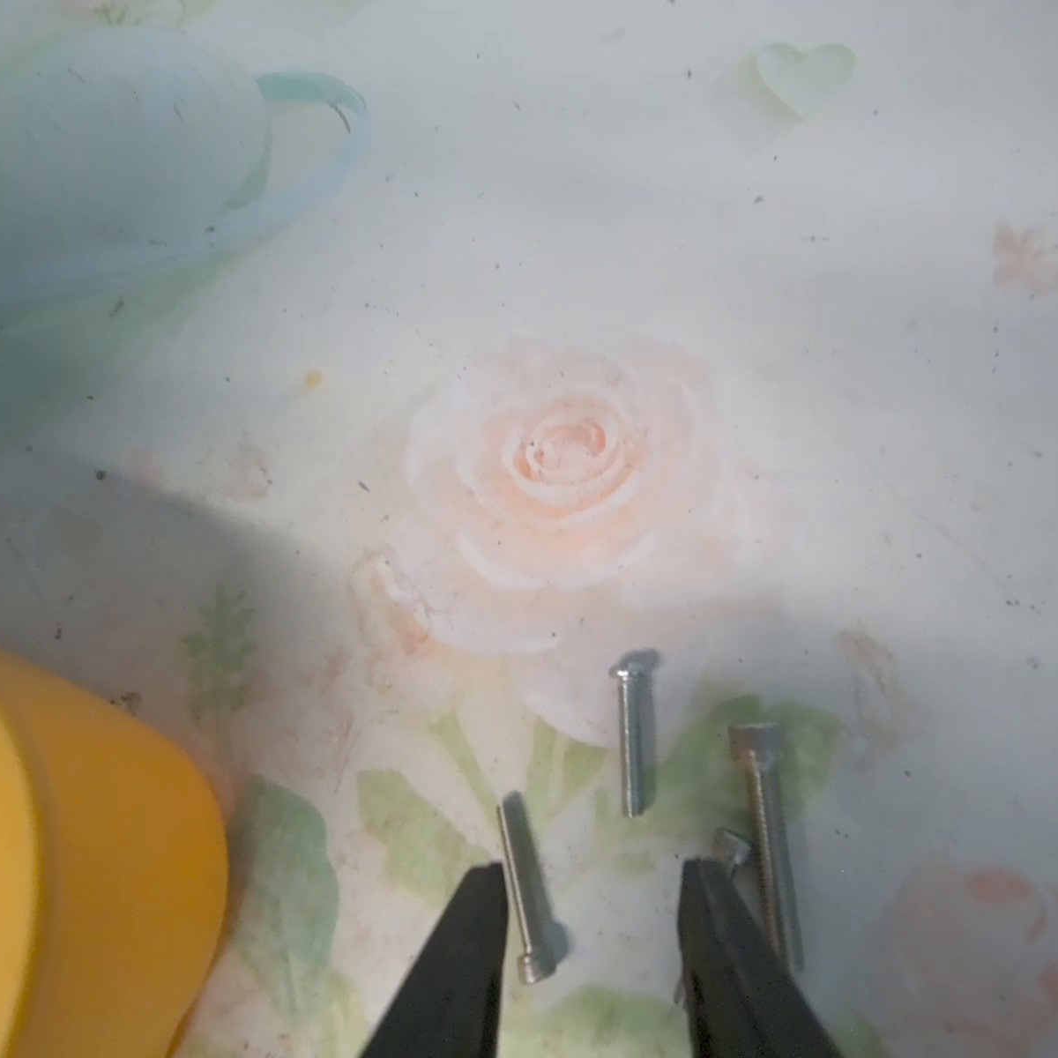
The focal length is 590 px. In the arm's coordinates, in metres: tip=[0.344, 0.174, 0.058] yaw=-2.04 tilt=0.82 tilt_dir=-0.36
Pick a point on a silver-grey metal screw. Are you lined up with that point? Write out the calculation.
Silver-grey metal screw: at (536, 964)
Going straight down, the gripper lands at: (606, 853)
Error right in the image ≈ -0.016 m
Error up in the image ≈ -0.020 m
Image right, in the arm's axes = (cos(yaw), sin(yaw)) = (cos(-2.04), sin(-2.04)) = (-0.452, -0.892)
Image up, in the arm's axes = (-sin(yaw), cos(yaw)) = (0.892, -0.452)
Move = error right · image right + error up · image up = -0.016 · (-0.452, -0.892) + (-0.020) · (0.892, -0.452) = (-0.011, 0.023) m
New position = tip + move = (0.344, 0.174) + (-0.011, 0.023) = (0.333, 0.197) m
Length of the move = √((-0.011)² + 0.023²) = 0.025 m
Lined up (within 0.02 m)? 0.025 ≥ 0.02, so no
